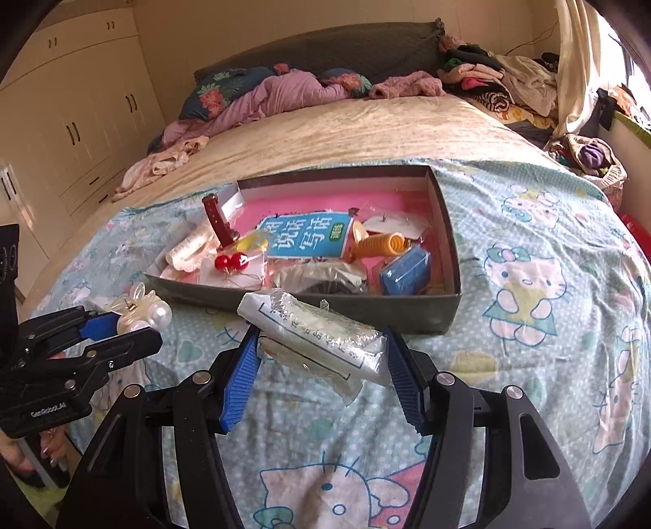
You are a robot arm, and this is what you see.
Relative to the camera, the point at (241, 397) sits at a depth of 7.4 centimeters.
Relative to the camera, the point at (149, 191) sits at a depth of 68.9 centimeters.
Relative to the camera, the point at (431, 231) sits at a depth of 24.0 centimeters.
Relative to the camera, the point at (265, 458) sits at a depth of 12.4 centimeters.
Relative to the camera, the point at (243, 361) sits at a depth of 8.3 centimeters.
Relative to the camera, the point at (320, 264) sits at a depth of 19.0 centimeters.
